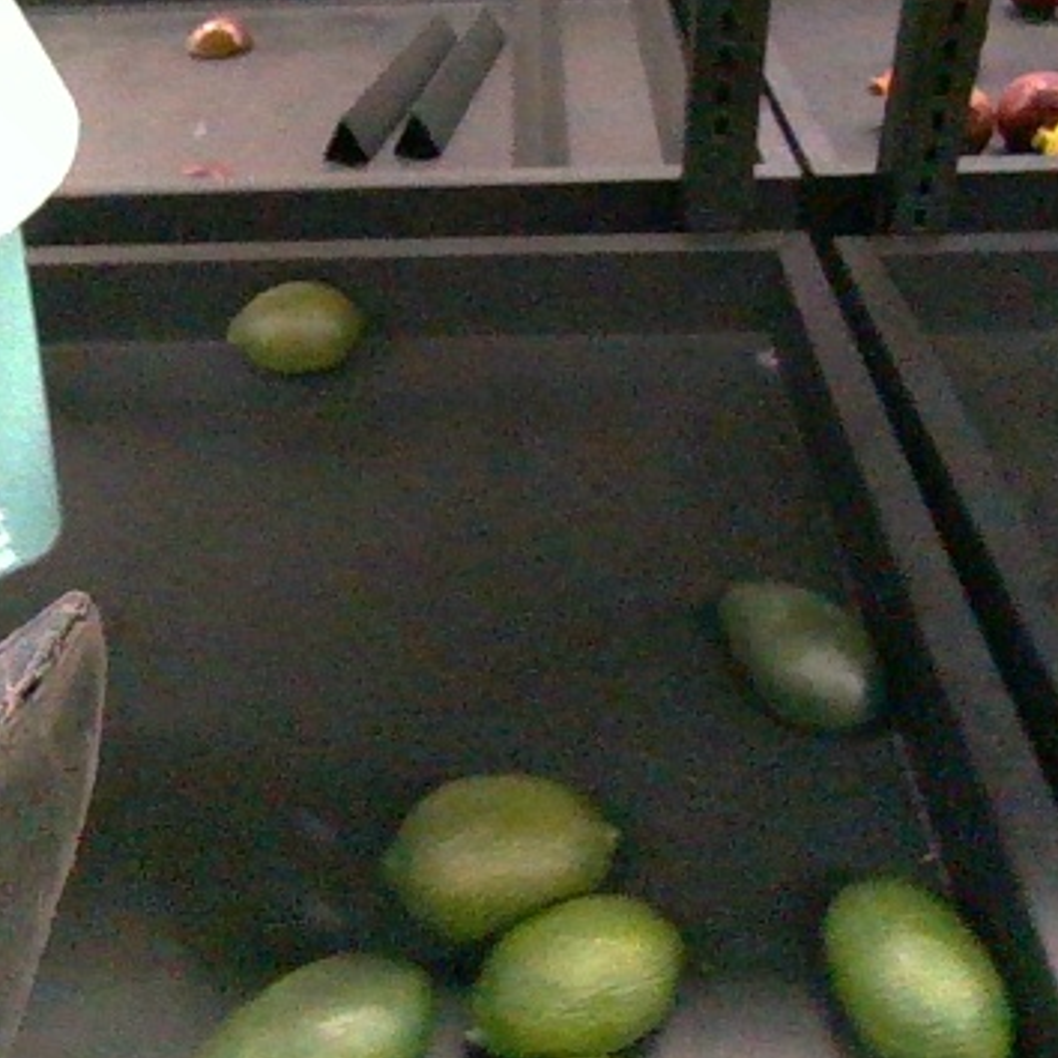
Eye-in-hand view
Operator: is the avocados thinner than 7.9 cm across
Reply YES or NO.
Robot: YES
Operator: how long is the avocados
Robot: Best guess, 9.2 cm.
Operator: From this vantage point, how far off is the avocados?
Robot: Estimated at 49.4 cm.
